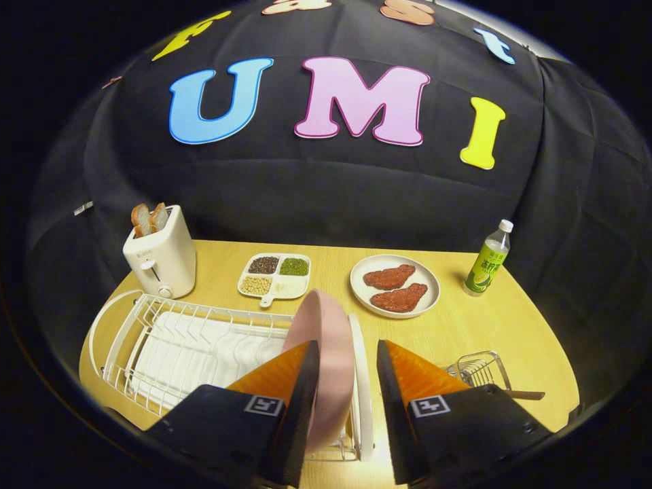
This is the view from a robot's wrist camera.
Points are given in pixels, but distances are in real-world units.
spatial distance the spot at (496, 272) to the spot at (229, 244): 68.7 cm
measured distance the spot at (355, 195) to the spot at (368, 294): 30.5 cm
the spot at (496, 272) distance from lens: 37.7 cm
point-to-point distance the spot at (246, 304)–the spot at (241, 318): 4.3 cm
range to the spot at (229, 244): 59.8 cm
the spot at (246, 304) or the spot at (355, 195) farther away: The spot at (355, 195)
